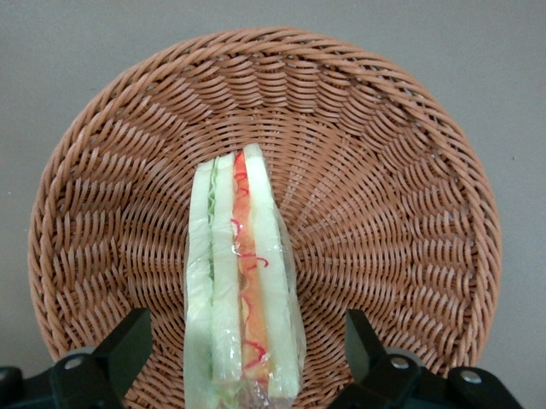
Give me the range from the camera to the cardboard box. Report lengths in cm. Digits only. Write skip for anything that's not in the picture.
skip
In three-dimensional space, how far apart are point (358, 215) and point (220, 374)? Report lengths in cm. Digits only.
14.6
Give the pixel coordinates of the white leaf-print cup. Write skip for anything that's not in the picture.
skip
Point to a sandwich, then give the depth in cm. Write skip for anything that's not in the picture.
(244, 290), 15.6 centimetres
